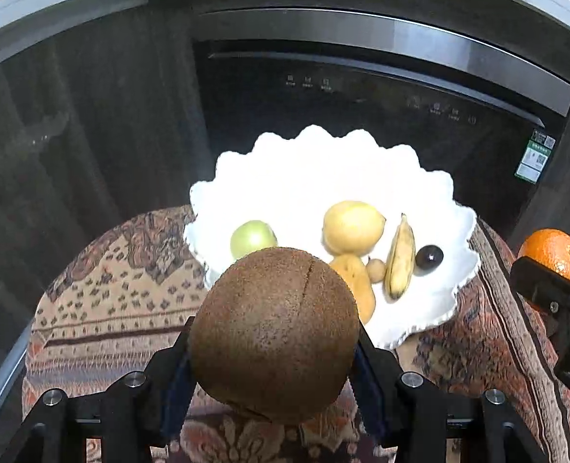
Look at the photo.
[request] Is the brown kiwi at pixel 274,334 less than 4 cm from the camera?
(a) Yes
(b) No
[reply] (b)
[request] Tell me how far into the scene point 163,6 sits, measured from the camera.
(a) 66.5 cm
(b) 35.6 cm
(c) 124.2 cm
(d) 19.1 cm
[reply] (b)
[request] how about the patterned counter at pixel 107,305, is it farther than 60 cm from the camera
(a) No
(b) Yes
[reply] (a)
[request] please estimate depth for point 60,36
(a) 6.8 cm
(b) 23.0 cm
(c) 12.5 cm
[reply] (b)
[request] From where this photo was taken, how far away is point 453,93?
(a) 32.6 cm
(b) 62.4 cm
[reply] (a)
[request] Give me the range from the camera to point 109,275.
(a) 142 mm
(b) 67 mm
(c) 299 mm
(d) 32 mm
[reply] (c)
